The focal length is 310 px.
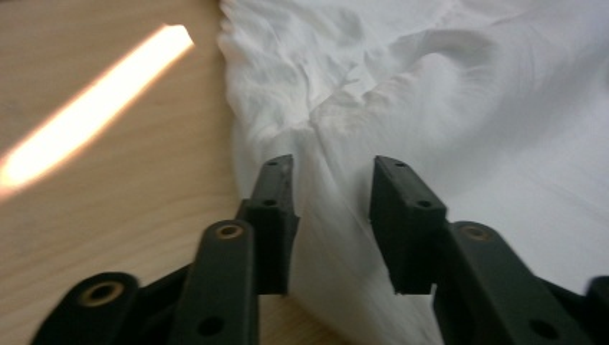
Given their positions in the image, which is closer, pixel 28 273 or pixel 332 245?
pixel 332 245

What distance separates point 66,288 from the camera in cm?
16.7

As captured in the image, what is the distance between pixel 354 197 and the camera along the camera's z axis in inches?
4.76

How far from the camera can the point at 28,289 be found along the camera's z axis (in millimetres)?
166

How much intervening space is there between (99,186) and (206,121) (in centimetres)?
8.7

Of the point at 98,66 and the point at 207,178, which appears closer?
the point at 207,178

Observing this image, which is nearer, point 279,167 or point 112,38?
point 279,167

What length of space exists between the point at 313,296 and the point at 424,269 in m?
0.07

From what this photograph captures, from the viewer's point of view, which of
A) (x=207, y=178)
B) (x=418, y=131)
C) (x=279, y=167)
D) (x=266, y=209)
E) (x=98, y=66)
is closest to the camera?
(x=266, y=209)

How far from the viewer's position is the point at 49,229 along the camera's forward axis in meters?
0.19

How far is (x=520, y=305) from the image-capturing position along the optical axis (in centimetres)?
5.0

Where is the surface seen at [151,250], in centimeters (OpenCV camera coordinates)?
(-8.9, 4.6, 18.1)

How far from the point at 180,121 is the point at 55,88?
119mm

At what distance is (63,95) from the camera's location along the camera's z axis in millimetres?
258

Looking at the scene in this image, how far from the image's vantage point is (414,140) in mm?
150

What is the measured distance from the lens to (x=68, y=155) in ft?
0.72

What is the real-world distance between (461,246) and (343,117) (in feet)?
0.31

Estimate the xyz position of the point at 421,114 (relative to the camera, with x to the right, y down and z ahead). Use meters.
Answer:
(0.059, -0.030, 0.158)

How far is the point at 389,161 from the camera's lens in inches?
3.98

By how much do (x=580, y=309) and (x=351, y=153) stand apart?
8.8 cm

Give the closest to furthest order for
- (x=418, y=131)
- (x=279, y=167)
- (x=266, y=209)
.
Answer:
(x=266, y=209)
(x=279, y=167)
(x=418, y=131)

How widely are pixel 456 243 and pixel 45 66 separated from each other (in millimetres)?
359

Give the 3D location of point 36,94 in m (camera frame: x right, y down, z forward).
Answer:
(-0.224, -0.066, 0.258)
